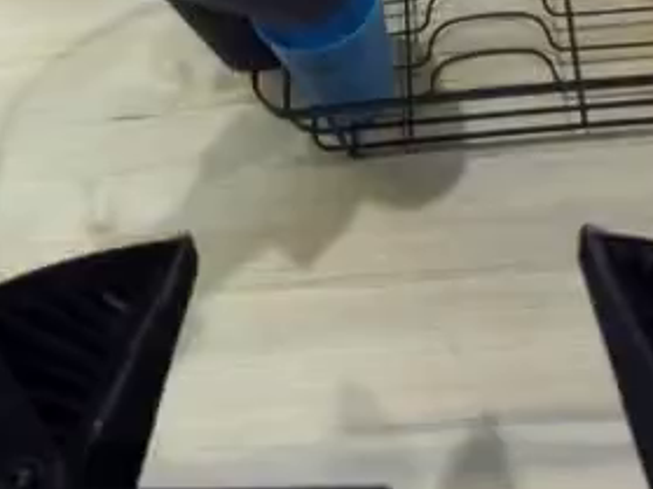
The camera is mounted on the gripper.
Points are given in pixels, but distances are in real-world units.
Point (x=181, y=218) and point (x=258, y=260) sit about 6 cm from each other.
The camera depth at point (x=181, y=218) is 58 cm.
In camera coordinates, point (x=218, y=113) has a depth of 60 cm.
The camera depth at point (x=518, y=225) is 53 cm.
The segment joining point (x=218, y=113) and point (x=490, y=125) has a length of 19 cm.
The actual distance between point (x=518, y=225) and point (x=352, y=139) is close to 13 cm.
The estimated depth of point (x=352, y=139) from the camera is 57 cm.
